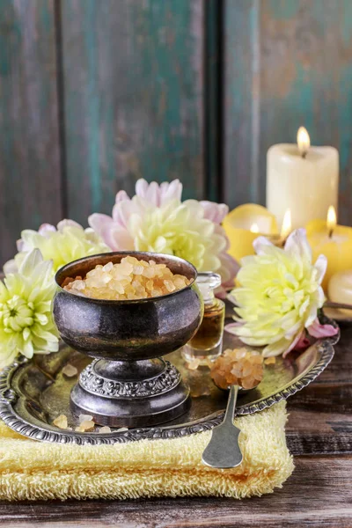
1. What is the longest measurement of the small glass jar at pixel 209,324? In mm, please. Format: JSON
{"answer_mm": 58}
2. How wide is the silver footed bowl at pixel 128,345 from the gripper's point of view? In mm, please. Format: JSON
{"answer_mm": 97}
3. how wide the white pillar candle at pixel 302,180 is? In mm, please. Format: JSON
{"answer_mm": 57}
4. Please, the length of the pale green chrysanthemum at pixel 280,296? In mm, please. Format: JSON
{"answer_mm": 80}
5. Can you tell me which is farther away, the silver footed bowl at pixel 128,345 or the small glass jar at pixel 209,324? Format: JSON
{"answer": "small glass jar"}
